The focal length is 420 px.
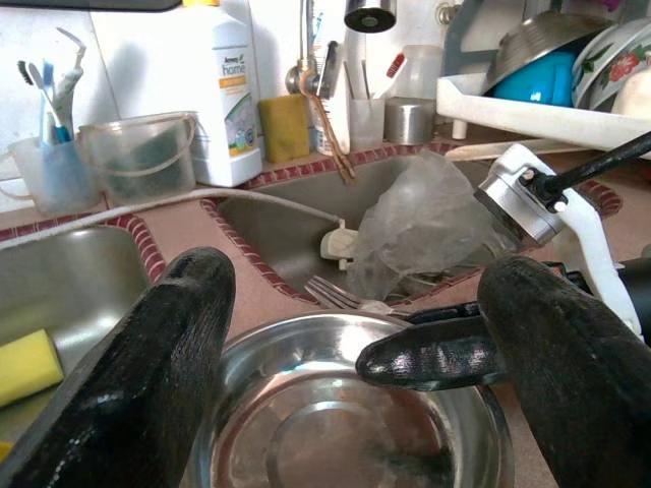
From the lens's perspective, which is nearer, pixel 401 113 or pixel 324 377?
pixel 324 377

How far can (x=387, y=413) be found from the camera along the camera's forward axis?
8.17 inches

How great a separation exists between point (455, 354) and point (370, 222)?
0.424 metres

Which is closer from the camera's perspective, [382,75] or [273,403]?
[273,403]

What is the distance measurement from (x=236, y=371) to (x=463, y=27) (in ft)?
2.256

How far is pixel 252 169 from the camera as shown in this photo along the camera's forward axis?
53.7 centimetres

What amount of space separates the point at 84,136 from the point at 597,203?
0.572m

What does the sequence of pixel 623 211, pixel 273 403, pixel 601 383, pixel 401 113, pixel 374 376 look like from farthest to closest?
pixel 401 113 > pixel 623 211 > pixel 273 403 > pixel 374 376 > pixel 601 383

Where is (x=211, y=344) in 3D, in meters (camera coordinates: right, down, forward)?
(-0.024, 0.021, 0.083)

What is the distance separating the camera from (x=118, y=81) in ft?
1.634

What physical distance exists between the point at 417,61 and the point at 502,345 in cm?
66.0

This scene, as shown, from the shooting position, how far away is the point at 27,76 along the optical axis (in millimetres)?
381

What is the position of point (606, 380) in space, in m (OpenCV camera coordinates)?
(0.041, 0.021, 0.061)

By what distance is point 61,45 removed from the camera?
15.47 inches

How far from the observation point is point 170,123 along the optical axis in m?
0.455

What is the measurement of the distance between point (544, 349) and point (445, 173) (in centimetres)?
52.7

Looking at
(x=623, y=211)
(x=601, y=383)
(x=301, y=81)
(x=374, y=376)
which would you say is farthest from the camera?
(x=301, y=81)

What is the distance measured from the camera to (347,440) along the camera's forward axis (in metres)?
0.197

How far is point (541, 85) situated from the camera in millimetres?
591

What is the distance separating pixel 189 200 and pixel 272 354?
0.311m

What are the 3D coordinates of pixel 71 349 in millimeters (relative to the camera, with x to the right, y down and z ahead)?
(-305, 126, 479)

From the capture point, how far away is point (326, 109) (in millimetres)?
601

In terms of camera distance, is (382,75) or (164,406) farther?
(382,75)
